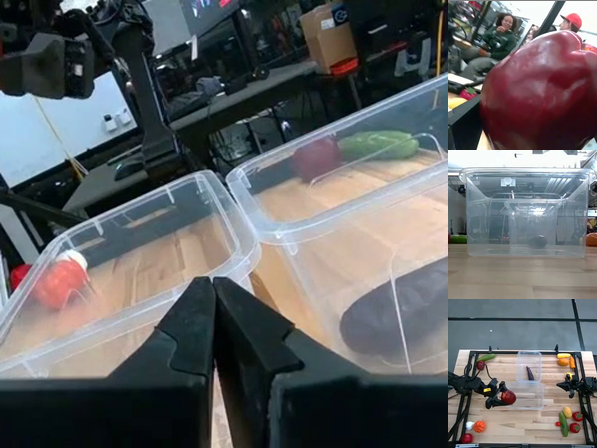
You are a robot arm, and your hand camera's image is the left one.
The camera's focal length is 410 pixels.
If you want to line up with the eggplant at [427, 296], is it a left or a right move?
Right.
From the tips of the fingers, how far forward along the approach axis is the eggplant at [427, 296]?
Approx. 11.1 cm.
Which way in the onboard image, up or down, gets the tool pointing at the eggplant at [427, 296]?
Down.
